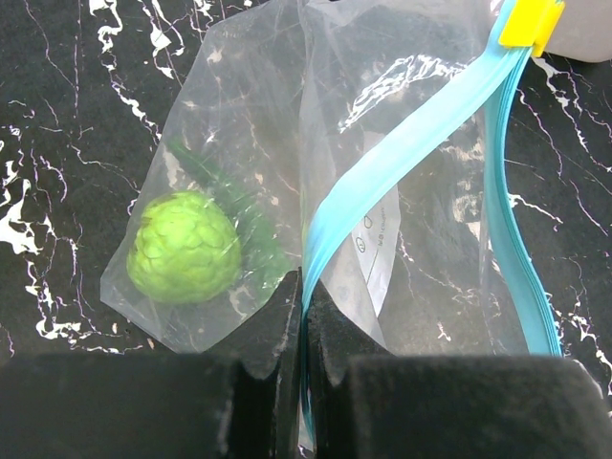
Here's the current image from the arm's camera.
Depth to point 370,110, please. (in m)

0.326 m or so.

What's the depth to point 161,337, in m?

Roughly 0.300 m from the viewpoint.

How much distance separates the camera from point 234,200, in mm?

The camera is 318 mm from point 234,200.

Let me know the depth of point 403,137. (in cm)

11.0 cm.

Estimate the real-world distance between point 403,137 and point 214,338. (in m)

Around 0.238 m, point to point.

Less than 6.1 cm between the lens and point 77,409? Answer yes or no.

Yes

